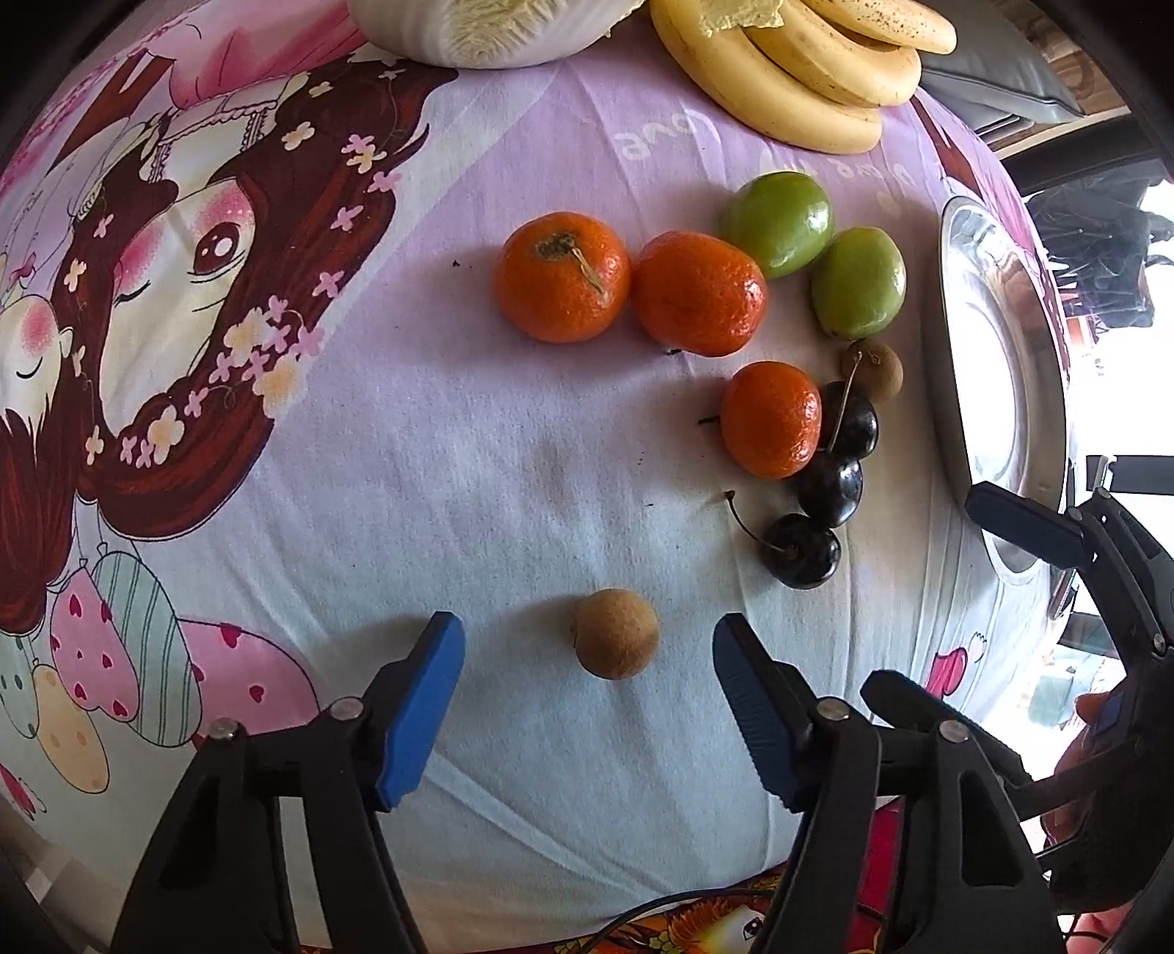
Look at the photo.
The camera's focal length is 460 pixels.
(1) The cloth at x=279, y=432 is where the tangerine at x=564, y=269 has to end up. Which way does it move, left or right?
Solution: left
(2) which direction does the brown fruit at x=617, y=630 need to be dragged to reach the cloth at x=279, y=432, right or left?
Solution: left
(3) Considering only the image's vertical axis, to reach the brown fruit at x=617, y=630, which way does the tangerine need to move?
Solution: down
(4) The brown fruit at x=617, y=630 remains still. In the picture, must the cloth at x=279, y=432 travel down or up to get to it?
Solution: down
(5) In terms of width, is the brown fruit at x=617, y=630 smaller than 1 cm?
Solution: no
